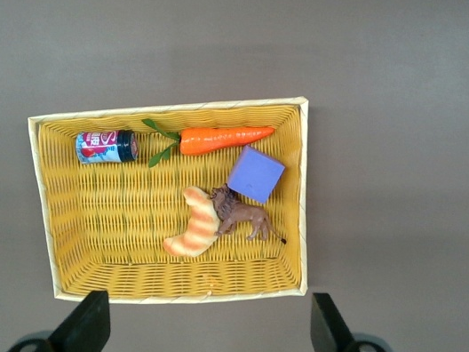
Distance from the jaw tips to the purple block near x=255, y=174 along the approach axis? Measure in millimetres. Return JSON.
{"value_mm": 323}
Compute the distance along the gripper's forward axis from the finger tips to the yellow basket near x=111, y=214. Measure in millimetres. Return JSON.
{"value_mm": 394}
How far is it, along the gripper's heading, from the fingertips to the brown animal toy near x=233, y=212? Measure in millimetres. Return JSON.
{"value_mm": 357}
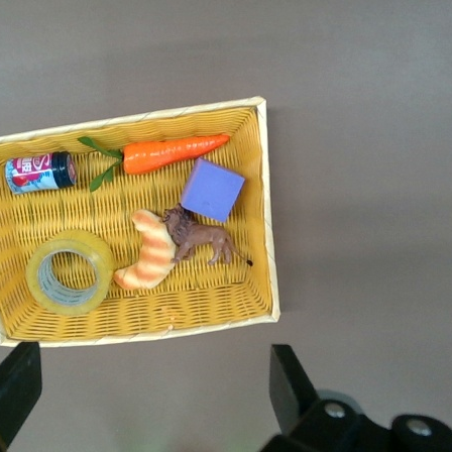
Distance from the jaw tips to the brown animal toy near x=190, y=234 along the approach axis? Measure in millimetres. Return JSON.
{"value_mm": 361}
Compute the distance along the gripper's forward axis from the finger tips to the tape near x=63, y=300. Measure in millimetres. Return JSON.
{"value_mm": 367}
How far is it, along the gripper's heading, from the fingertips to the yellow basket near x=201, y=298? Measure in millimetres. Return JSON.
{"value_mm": 385}
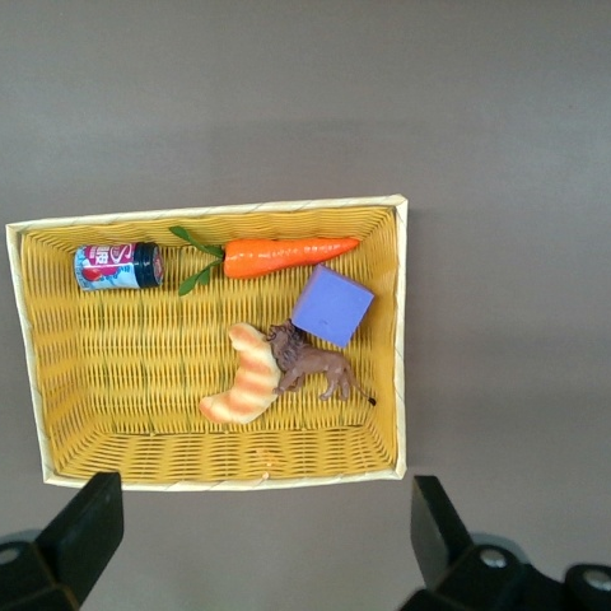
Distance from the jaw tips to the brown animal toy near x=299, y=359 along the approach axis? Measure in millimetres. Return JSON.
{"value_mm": 357}
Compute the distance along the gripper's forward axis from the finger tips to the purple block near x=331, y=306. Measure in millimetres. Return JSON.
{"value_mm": 323}
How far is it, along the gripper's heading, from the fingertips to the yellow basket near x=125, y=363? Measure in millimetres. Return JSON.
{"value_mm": 394}
